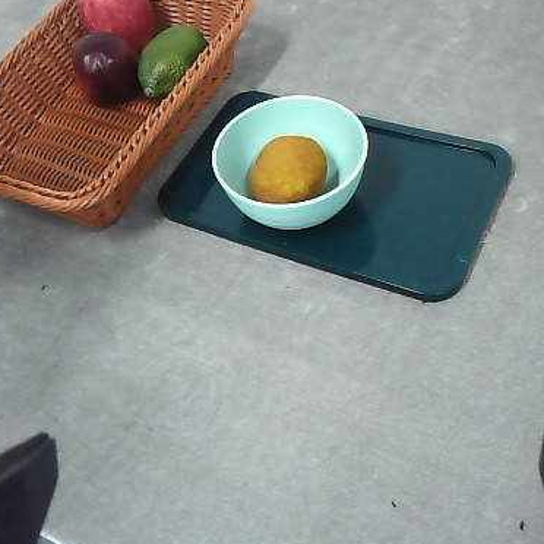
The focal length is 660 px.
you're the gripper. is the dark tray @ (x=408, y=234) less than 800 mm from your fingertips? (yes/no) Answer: yes
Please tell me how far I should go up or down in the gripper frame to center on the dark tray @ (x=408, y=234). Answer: down by 70 mm
